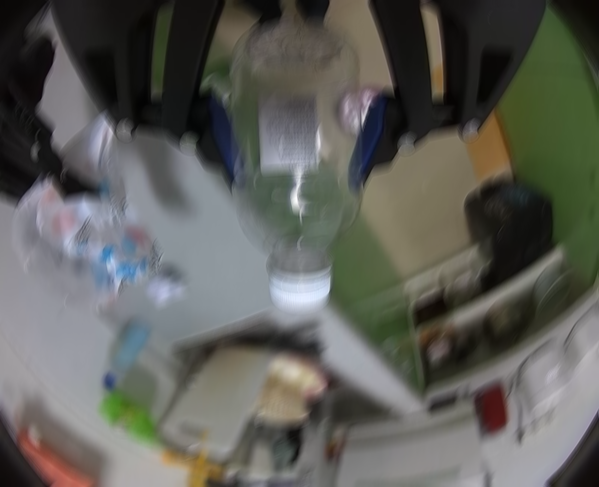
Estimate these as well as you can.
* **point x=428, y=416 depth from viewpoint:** 23.5 inches
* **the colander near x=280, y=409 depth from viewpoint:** 20.3 inches
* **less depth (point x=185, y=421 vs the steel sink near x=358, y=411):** point x=185, y=421
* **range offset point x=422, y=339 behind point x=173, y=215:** 24.7 inches
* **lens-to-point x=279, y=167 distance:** 3.2 inches
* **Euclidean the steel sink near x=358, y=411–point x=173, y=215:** 37.5 inches
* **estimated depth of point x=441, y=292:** 41.0 inches
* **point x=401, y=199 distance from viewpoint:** 41.2 inches
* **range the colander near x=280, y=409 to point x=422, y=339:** 29.3 inches
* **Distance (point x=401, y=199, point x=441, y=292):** 21.1 inches
